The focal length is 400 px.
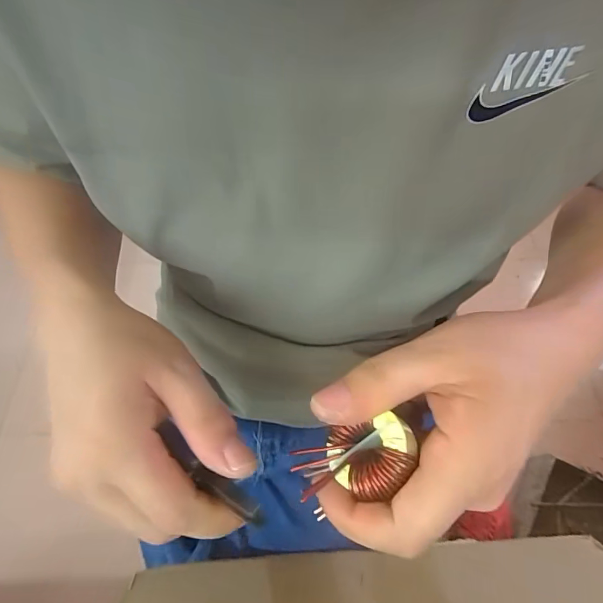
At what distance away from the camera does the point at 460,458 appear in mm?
156

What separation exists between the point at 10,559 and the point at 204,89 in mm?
1239

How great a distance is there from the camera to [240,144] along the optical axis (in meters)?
0.230

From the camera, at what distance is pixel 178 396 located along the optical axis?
19.0 cm

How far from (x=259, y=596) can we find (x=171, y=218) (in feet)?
0.862

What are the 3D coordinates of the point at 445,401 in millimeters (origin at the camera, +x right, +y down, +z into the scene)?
(63, 44, 175)

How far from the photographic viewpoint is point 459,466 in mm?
155

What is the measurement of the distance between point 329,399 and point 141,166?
19.2 cm

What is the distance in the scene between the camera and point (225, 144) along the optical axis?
23.2 centimetres

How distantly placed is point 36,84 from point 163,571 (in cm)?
32.4

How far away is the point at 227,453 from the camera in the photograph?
17.8cm

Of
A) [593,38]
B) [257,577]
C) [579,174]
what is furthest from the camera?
[257,577]

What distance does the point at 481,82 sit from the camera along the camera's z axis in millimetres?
176

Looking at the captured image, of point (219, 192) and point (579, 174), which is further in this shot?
point (219, 192)

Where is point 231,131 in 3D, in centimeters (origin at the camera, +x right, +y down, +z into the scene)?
(-3.9, -9.6, 22.6)

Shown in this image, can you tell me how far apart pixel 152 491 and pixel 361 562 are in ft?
0.635

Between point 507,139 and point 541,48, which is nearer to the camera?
point 541,48

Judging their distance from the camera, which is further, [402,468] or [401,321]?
[401,321]

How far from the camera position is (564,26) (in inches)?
6.25

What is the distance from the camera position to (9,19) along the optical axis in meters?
0.193

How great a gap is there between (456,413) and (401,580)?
0.180m

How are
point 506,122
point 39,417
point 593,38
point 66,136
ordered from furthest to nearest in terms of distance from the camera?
point 39,417
point 66,136
point 506,122
point 593,38

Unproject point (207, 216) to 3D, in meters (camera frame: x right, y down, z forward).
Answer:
(-0.064, -0.058, 0.271)
